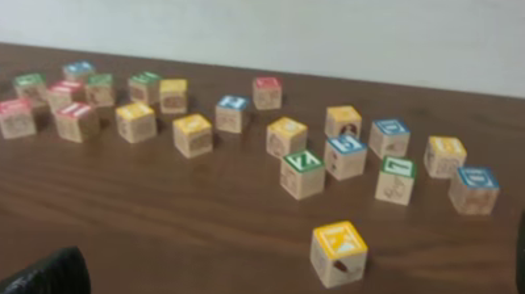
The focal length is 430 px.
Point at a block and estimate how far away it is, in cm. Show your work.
Position in the image: (338, 246)
Endpoints: (331, 225), (346, 282)
Span in pixels = sqrt((346 - 331)^2 + (282 - 225)^2) = 59 px
True span ≈ 4.1 cm
Depth = focal length * true span / span in pixels = 430 * 4.1 / 59 = 29.9 cm
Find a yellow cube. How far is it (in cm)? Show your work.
Position in the image: (344, 121)
Endpoints: (327, 121), (361, 123)
Span in pixels = sqrt((361 - 327)^2 + (123 - 121)^2) = 34 px
True span ≈ 3.7 cm
Depth = focal length * true span / span in pixels = 430 * 3.7 / 34 = 46.8 cm
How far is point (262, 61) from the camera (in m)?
0.630
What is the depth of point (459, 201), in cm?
37.8
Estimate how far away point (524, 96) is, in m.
0.600
